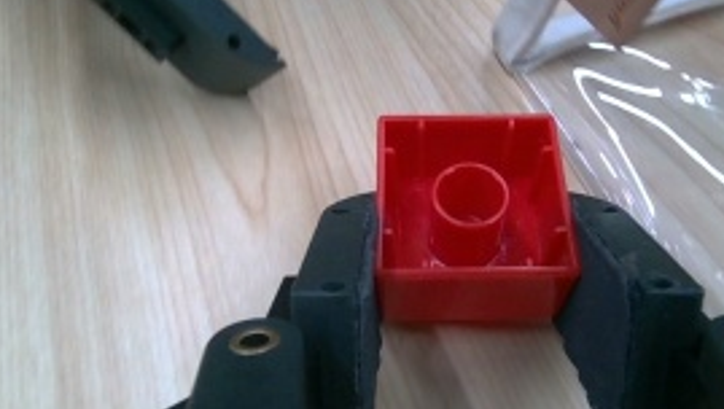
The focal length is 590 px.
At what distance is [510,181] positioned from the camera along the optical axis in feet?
0.314

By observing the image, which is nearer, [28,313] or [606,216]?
[606,216]

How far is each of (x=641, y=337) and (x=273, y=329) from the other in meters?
0.042

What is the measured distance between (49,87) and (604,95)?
135 millimetres

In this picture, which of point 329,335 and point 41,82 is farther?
point 41,82

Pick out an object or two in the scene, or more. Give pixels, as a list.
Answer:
- small red plastic building brick (475, 219)

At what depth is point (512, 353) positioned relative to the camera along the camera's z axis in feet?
0.348

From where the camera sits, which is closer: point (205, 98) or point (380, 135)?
point (380, 135)

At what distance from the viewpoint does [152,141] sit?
0.457 ft

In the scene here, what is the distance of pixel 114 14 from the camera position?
0.128 m

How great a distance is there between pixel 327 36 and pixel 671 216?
0.096 m

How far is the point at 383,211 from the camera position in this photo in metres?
0.086

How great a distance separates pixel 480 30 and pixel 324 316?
11.0 centimetres

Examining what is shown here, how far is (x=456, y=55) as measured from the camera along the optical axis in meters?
0.149

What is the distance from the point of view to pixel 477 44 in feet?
0.494

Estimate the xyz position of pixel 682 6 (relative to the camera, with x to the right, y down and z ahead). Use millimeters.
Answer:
(85, -53, 147)

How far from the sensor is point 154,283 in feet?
0.394

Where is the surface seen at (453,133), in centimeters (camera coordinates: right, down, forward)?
(1.4, -1.1, 8.9)
